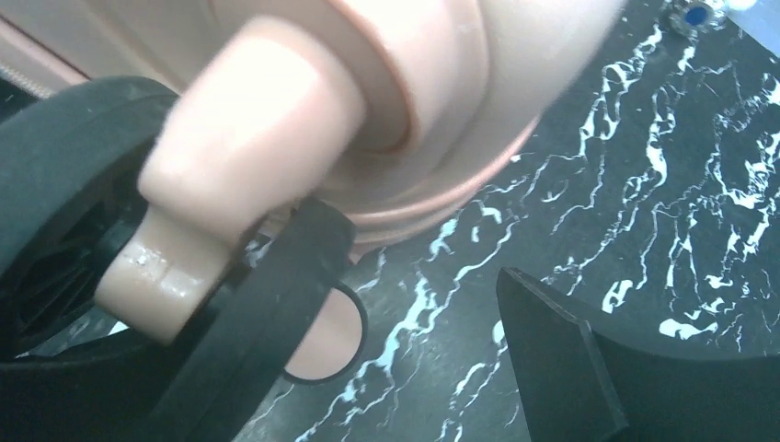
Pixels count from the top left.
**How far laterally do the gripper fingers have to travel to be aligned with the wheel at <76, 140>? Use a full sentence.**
The left/right displacement of the wheel at <76, 140> relative to the tool tip is 5.4 cm to the left.

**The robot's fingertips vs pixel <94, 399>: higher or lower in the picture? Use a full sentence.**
The robot's fingertips are higher in the picture.

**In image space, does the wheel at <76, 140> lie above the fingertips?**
Yes.

